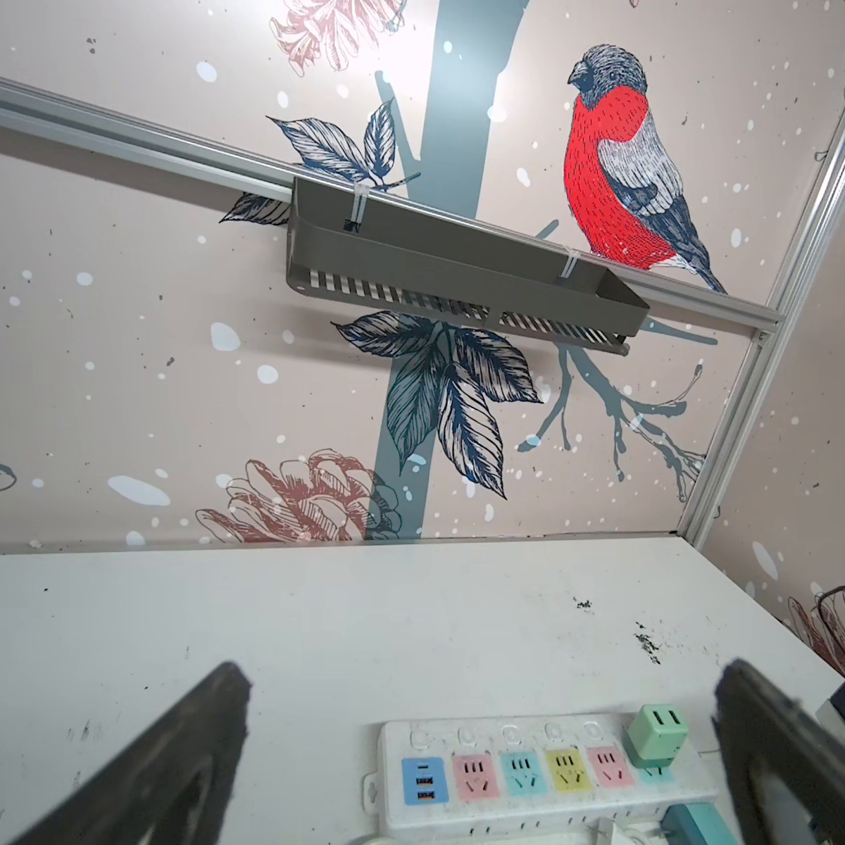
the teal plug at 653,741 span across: 5 cm
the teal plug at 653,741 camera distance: 41 cm
